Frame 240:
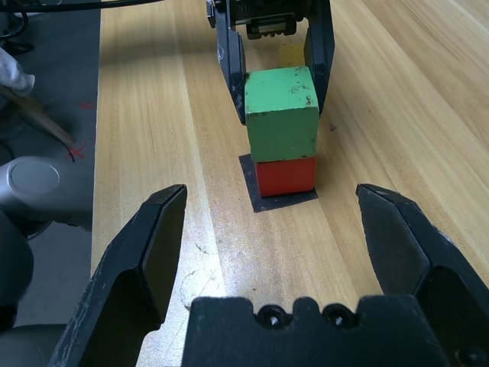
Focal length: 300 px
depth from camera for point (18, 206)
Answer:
About 0.389 m.
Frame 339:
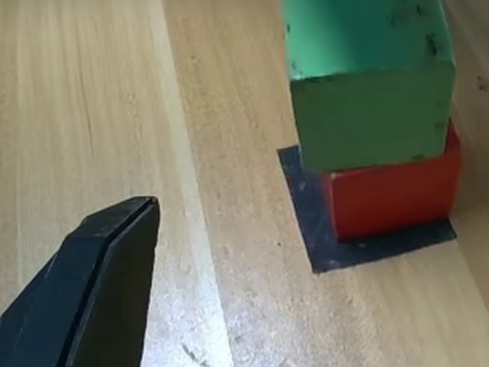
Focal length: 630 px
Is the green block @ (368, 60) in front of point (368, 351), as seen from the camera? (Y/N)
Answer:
Y
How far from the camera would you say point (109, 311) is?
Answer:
Roughly 0.097 m from the viewpoint.
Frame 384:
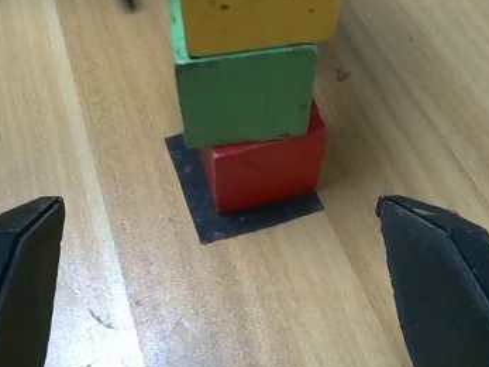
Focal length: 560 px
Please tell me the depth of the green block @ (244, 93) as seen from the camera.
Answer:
0.164 m, roughly.
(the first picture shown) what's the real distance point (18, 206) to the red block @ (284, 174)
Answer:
Around 0.372 m.
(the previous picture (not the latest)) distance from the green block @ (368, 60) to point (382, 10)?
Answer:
Roughly 0.017 m in a straight line.
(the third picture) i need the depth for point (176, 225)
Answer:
About 0.212 m.
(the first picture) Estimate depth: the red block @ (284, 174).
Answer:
I'd estimate 0.203 m.
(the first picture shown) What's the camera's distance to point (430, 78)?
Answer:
Roughly 0.272 m.
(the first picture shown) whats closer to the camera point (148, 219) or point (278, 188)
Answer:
Point (148, 219) is closer to the camera.
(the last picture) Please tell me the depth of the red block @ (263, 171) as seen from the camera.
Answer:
Roughly 0.197 m from the viewpoint.
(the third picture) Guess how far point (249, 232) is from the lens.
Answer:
Approximately 0.210 m.
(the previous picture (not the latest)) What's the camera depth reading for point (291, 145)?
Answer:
0.235 m from the camera.
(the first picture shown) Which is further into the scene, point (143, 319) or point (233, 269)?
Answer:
Point (233, 269) is deeper.
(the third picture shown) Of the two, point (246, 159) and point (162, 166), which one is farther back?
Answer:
Point (162, 166) is the more distant one.
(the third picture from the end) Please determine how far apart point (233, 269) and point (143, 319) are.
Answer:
Somewhere around 0.117 m.
